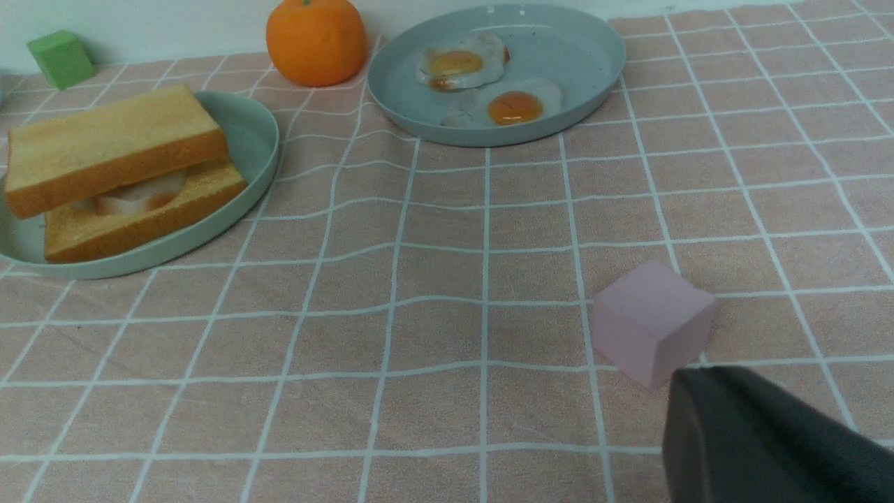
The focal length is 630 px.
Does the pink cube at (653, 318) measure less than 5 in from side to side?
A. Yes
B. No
A
